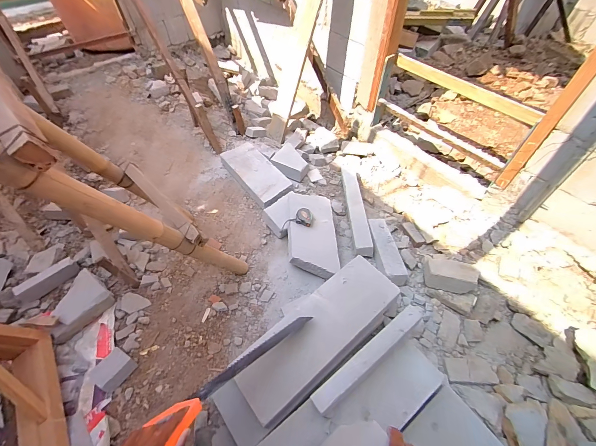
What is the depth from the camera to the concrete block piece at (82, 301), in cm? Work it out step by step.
Opposite edges: (53, 342), (111, 292)
Actual span across the line of sight ≈ 29.2 cm
Span in pixels = sqrt((111 - 53)^2 + (342 - 292)^2) = 77 px
Focal length ≈ 280 px
Depth = focal length * actual span / span in pixels = 280 * 29.2 / 77 = 106.2 cm
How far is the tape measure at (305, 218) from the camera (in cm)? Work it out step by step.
Opposite edges: (306, 208), (306, 226)
Actual span across the line of sight ≈ 8.1 cm
Span in pixels = 226 - 208 = 18 px
Depth = focal length * actual span / span in pixels = 280 * 8.1 / 18 = 126.0 cm
